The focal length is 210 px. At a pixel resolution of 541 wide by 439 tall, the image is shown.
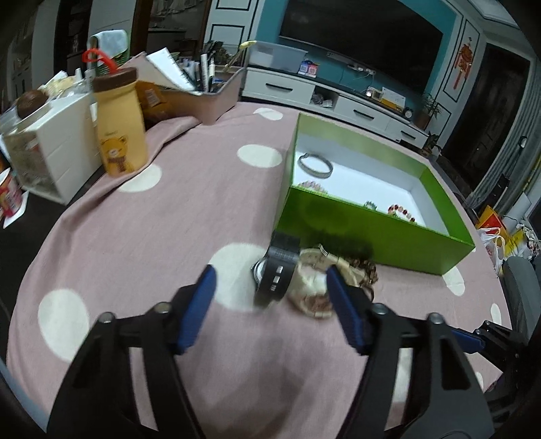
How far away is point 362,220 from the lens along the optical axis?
176 mm

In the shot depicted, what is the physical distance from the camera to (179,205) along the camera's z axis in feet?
0.721

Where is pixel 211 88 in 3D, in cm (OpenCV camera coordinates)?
(-11.8, -25.1, 34.8)

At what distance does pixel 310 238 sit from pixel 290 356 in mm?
114

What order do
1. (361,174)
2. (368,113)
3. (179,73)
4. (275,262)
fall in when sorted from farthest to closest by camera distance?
(368,113) → (361,174) → (179,73) → (275,262)

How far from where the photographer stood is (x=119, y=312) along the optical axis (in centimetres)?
12.5

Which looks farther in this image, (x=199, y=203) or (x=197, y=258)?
(x=199, y=203)

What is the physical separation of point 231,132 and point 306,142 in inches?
5.47

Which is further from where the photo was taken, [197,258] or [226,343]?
[197,258]

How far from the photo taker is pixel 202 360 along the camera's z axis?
0.121 meters

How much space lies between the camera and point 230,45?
1.474 m

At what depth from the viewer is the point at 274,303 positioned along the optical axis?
0.169 m

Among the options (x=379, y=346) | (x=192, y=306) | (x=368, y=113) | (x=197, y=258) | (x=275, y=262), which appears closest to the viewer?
(x=379, y=346)

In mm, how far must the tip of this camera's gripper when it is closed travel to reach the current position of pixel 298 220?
69

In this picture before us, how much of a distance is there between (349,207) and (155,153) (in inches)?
10.56

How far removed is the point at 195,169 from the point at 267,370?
0.824 ft

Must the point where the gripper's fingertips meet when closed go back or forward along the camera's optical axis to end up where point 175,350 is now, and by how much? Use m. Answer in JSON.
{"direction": "back", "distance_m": 0.074}

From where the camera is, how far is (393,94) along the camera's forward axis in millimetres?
1703

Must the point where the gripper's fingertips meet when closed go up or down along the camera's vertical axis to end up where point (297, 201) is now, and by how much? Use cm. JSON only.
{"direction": "up", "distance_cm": 4.5}

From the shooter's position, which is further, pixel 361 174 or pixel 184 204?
pixel 361 174

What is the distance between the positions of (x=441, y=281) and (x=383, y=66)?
7.300 ft

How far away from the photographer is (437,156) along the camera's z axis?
2.175 meters

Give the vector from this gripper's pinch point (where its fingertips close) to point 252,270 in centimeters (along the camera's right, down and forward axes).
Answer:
(-1.6, 1.7, 5.6)

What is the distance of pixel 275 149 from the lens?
1.147ft

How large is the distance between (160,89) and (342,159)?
0.346 m

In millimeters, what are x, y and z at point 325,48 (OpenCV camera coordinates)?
(517, -1567, 1446)

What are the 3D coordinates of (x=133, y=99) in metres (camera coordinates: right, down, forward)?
(-0.170, -0.142, 0.186)
